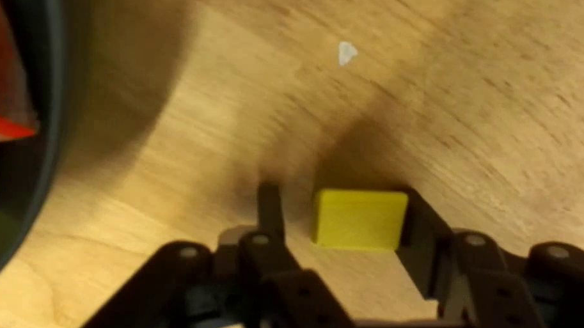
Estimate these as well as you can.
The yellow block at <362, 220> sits 16 cm from the camera.
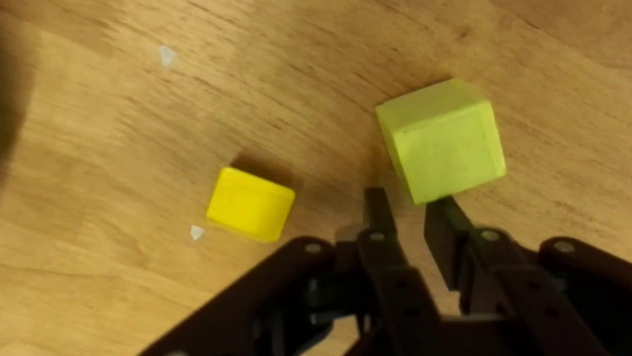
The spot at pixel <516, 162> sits 18 cm from the camera.
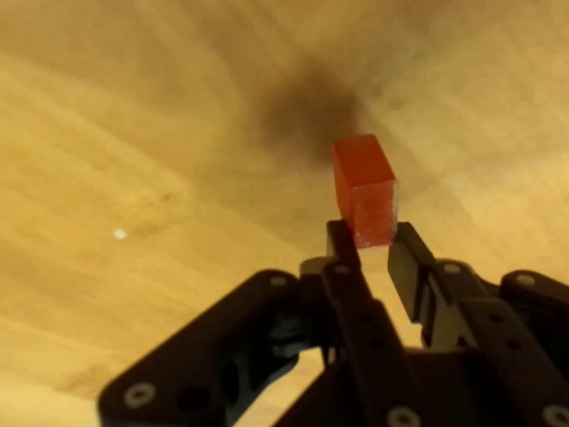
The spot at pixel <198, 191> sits 19 cm from the camera.
